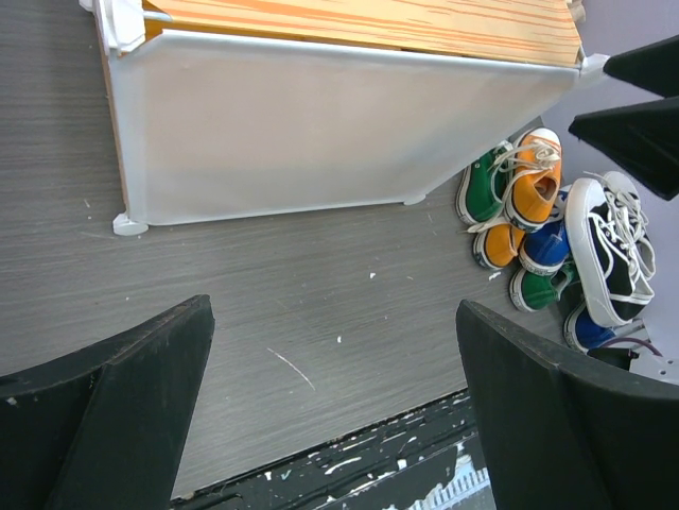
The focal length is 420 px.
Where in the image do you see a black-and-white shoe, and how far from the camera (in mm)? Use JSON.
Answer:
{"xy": [605, 250], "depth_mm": 647}

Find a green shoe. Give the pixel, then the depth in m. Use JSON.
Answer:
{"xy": [484, 187], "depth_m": 0.672}

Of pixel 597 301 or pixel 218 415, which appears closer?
pixel 218 415

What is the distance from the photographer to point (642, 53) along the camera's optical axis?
31.8 cm

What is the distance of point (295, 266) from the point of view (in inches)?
21.81

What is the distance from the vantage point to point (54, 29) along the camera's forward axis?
1.663 ft

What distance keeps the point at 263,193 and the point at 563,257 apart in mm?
493

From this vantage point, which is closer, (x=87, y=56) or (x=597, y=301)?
(x=87, y=56)

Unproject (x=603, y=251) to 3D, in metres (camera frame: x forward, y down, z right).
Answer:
(0.649, -0.008, 0.415)

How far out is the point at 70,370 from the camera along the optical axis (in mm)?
78

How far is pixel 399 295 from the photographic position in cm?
60.9

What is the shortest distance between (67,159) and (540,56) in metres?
0.51

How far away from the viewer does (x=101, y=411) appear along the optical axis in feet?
0.25

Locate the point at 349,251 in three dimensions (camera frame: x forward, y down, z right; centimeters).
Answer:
(59.5, -0.7, 1.4)

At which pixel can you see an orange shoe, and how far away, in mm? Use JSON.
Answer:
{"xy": [534, 175], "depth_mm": 652}

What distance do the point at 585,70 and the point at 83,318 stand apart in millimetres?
555

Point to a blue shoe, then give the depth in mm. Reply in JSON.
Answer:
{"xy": [546, 244], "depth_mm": 659}

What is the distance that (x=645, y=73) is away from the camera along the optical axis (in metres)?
0.32

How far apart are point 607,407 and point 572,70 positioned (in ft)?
1.32

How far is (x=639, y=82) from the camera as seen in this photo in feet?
1.08

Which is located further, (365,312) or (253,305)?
(365,312)
